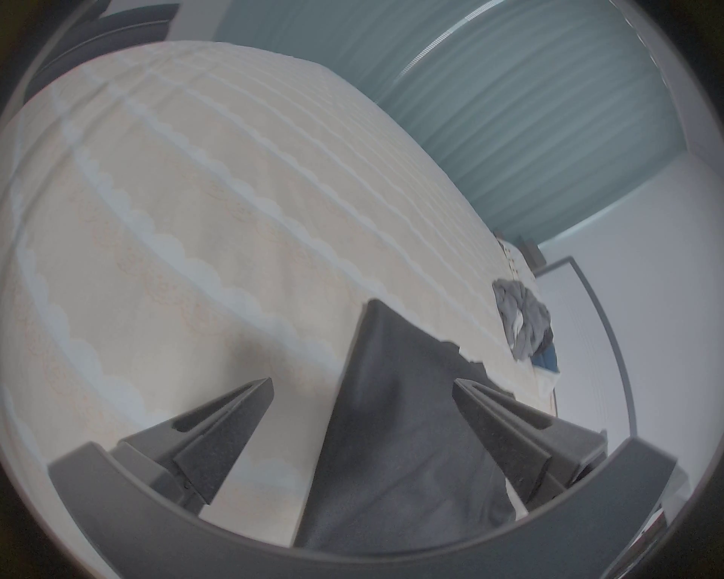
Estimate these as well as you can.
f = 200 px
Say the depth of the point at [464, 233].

517 mm or so.

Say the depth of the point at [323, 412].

104 mm or so.

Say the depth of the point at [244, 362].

91 mm or so.

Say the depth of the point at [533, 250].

1304 mm or so.

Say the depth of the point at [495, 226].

1374 mm or so.

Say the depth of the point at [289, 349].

110 mm or so.

